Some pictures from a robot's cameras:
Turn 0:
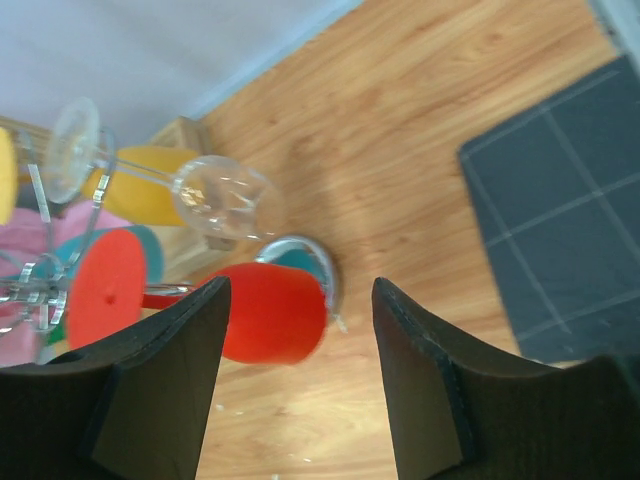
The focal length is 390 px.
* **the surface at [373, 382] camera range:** 0.476 m.
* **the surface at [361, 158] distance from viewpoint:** 0.514 m.
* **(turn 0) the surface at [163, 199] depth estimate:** 0.367 m.
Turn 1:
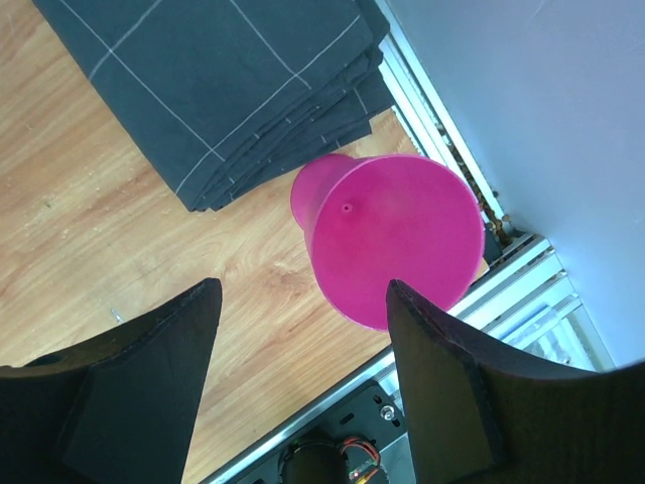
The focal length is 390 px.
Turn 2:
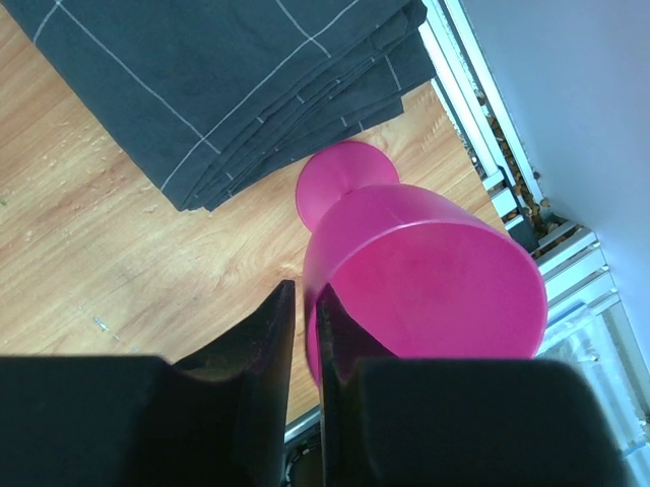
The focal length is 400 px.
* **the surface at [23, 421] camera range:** 0.030 m.
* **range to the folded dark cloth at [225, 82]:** 0.221 m.
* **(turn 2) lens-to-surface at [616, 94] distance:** 0.218 m.
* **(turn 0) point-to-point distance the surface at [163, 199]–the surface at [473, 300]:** 0.340 m.
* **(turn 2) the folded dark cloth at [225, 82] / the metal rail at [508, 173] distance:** 0.256 m.
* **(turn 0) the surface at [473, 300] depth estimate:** 0.427 m.
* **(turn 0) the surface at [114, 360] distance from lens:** 0.073 m.
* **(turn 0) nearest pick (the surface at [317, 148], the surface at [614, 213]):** The surface at [614, 213].
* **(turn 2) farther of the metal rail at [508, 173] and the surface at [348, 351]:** The metal rail at [508, 173].
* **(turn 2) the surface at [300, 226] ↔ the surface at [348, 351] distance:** 0.208 m.
